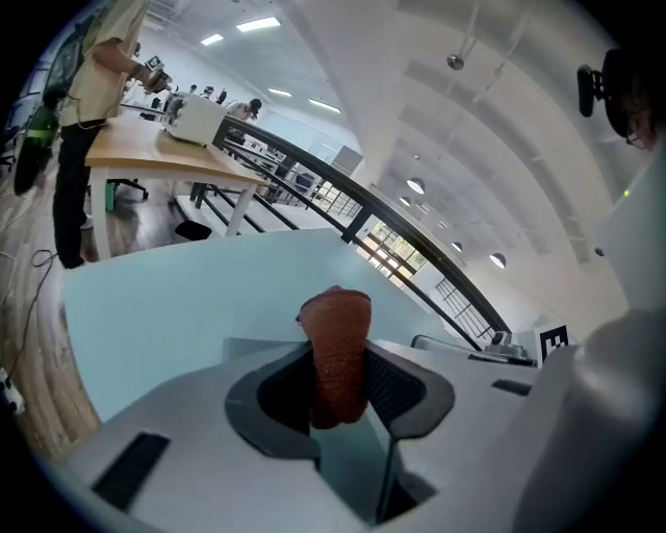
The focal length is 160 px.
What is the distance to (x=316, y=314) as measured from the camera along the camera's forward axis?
0.321ft

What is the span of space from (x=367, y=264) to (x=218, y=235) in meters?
1.263

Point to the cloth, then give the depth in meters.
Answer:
(336,350), 0.088 meters

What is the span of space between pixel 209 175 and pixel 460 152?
15.952ft

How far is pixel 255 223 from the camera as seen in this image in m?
1.051

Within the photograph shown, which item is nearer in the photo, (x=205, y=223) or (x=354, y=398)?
(x=354, y=398)

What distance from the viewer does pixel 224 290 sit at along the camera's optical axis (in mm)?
184

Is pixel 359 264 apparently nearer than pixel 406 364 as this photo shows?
No

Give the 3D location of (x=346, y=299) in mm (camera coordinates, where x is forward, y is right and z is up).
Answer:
(100, 8, -22)

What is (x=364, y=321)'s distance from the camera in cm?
9.8

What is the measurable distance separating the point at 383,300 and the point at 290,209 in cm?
310.3

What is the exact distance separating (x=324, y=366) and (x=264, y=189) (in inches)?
108.87

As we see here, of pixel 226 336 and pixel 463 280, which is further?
pixel 463 280

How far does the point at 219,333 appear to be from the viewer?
0.459 ft

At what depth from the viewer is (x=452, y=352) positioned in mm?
124

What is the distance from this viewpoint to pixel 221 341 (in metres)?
0.135

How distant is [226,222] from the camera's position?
1.114 metres

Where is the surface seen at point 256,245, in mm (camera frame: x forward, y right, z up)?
(306, -160, 41)
